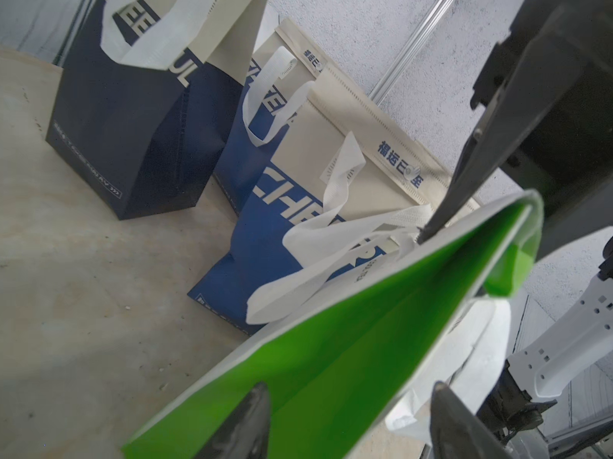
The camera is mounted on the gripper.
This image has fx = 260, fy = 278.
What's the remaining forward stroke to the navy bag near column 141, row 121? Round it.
18 centimeters.
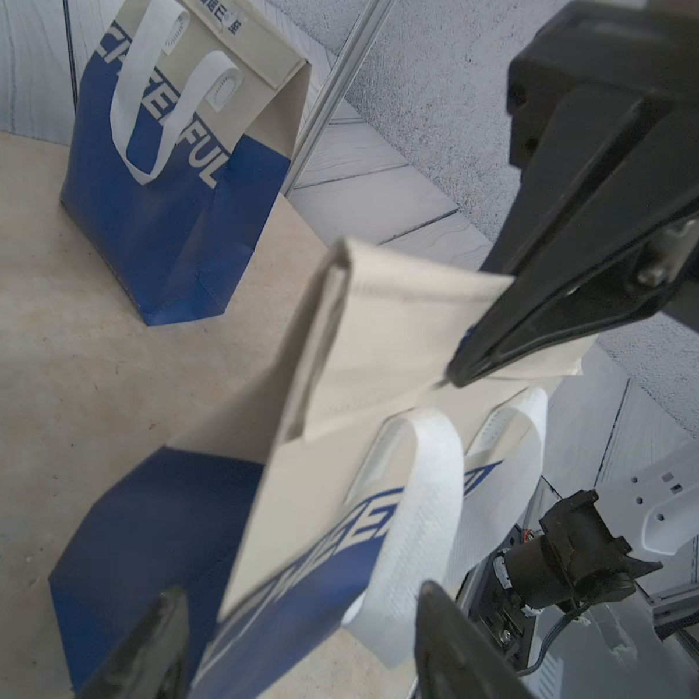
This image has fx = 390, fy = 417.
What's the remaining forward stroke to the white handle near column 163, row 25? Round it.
34 centimeters.
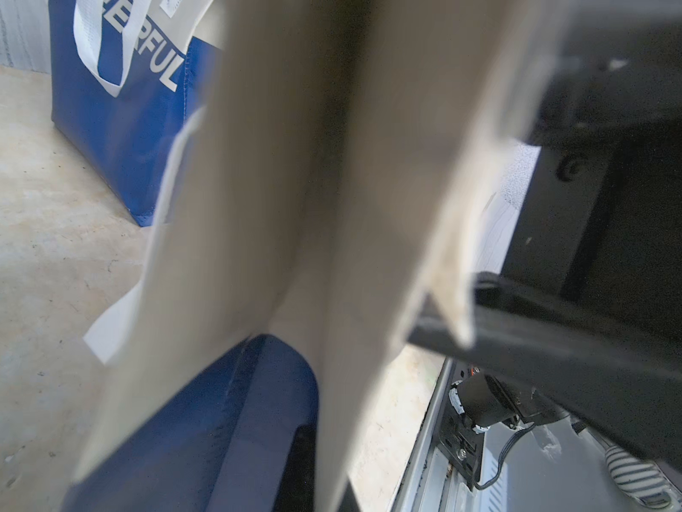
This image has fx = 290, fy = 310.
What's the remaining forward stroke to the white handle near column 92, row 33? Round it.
26 centimeters.
